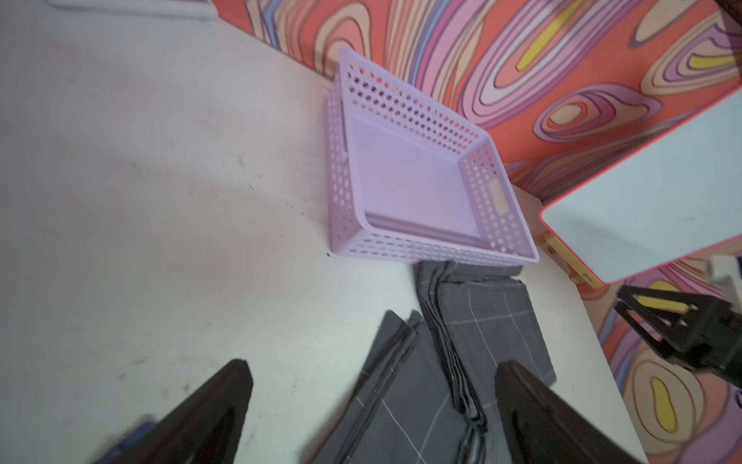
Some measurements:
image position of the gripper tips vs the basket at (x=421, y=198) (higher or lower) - lower
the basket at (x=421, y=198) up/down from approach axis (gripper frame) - down by 66mm
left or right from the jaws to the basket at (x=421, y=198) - right
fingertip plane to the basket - 345mm
